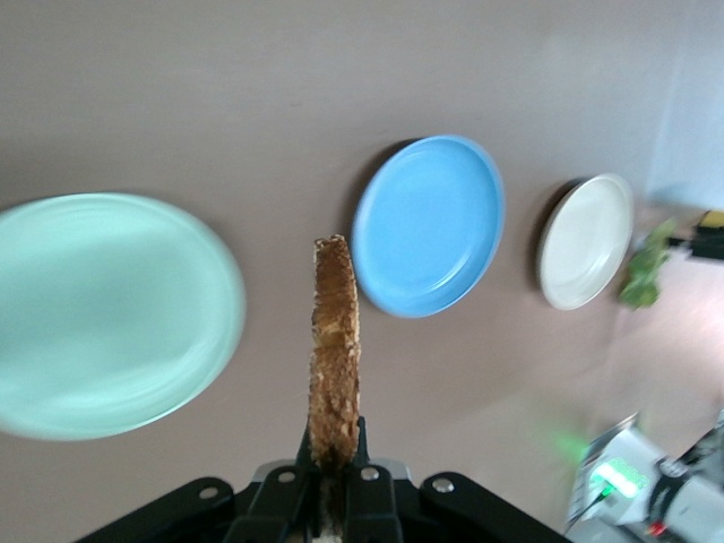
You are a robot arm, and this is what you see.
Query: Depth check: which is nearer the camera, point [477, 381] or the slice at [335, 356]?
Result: the slice at [335, 356]
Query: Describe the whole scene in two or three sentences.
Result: A slice that looks like brown bread is held upright in a black gripper at the bottom of the view. Beyond it are a pale green plate, a blue plate and a white dish, with something green and leafy near the right edge. At the lower right is part of a white and black device with a glowing green light.
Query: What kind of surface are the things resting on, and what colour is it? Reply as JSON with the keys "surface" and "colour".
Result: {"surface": "smooth, plain flat surface", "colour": "greyish beige"}
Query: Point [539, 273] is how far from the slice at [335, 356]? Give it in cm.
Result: 54.8 centimetres
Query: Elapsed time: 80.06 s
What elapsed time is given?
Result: 80.06 s
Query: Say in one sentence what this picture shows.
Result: A black gripper holds a brown slice that looks like bread, with several round plates on the surface beyond it.
